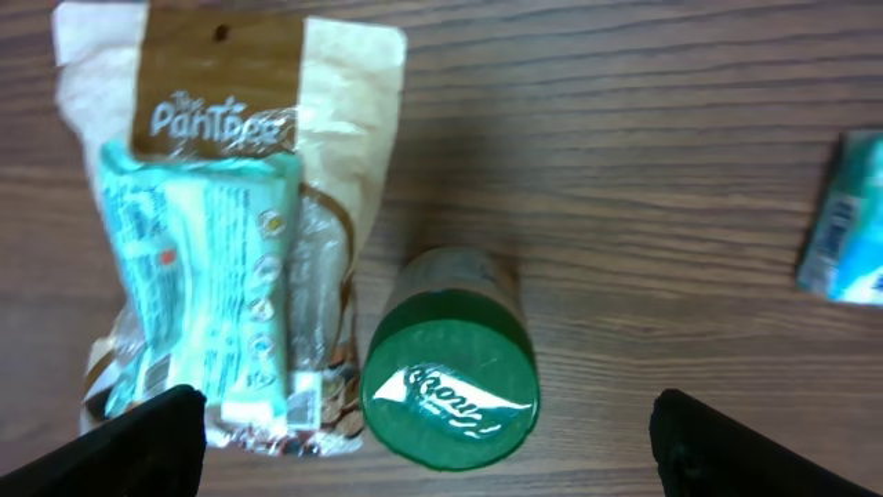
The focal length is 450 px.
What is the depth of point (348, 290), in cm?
23.6
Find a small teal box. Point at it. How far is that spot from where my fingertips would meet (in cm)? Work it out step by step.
Where the fingertips would meet: at (436, 410), depth ≈ 9.5 cm
Small teal box: at (843, 220), depth ≈ 19.7 cm
Ahead = object depth − fingertip depth = 19.7 − 9.5 = 10.2 cm
Right of the fingertips ≈ 18.1 cm
Down from the fingertips ≈ -4.6 cm
Total distance = √(ahead² + right² + down²) = √(10.2² + 18.1² + (-4.6)²) = 21.3 cm
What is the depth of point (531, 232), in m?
0.225
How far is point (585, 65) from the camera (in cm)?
20.0
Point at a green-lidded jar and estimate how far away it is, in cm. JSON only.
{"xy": [449, 380], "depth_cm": 15.4}
